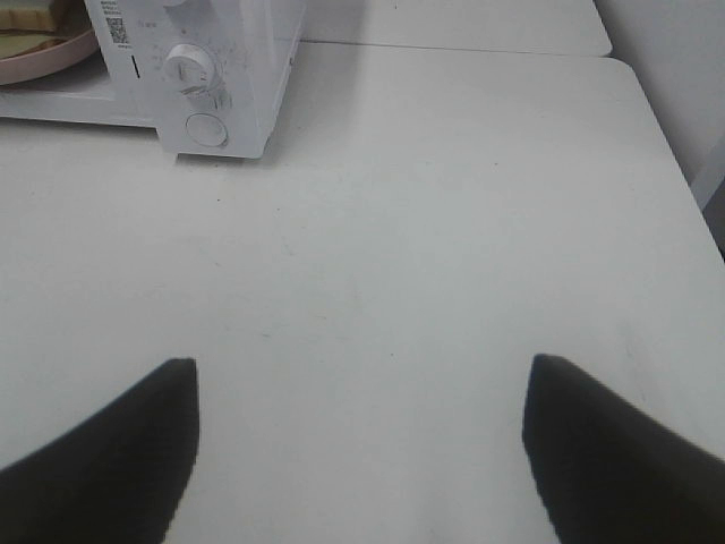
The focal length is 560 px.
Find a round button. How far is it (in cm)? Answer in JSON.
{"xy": [207, 130], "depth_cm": 50.7}
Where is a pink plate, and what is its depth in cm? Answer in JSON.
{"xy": [18, 68], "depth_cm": 51.2}
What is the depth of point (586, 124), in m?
0.603
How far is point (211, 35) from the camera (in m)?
0.437
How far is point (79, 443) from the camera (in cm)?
8.2
